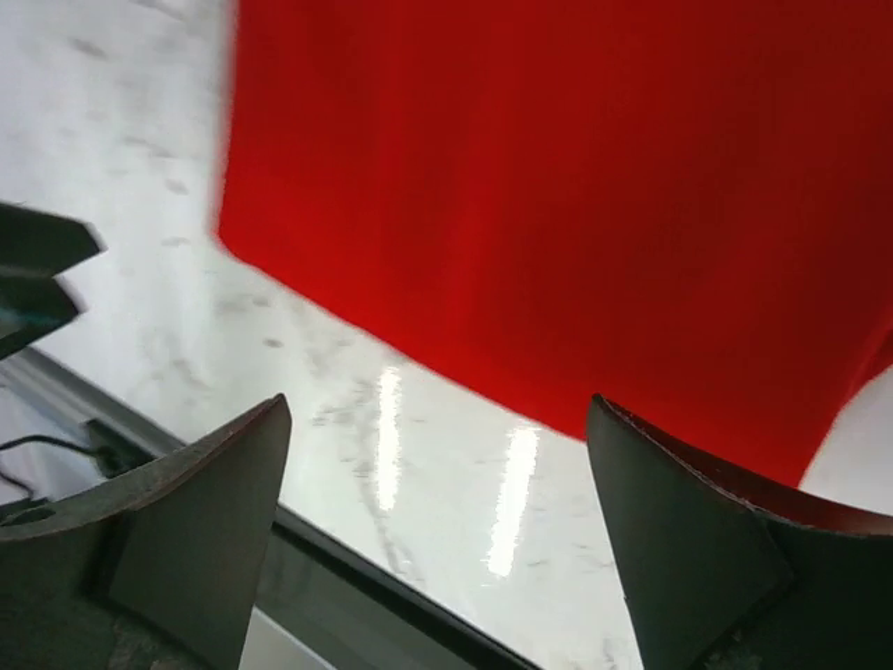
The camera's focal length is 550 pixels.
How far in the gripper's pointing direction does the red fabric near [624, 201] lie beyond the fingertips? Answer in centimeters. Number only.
7.0
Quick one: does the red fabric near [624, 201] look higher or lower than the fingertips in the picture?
higher
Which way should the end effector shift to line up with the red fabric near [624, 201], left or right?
right
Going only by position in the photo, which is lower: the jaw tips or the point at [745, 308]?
the jaw tips
